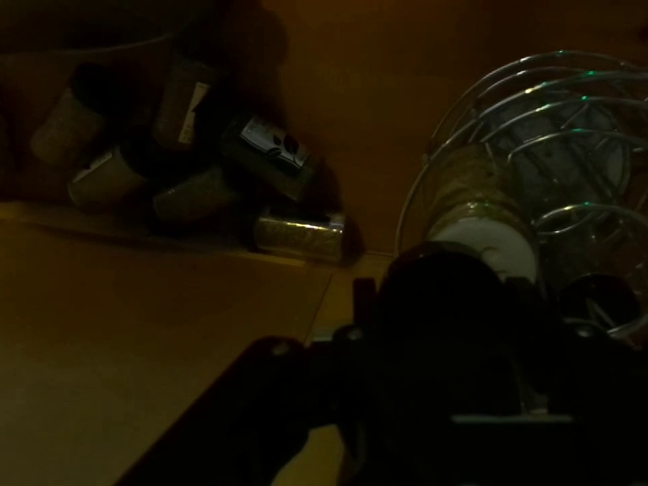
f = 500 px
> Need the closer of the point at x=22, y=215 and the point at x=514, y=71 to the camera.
The point at x=514, y=71.
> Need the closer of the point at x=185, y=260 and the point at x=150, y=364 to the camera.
The point at x=150, y=364.
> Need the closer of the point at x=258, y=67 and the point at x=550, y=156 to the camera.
The point at x=550, y=156.
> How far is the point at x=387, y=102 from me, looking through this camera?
38.2 cm.
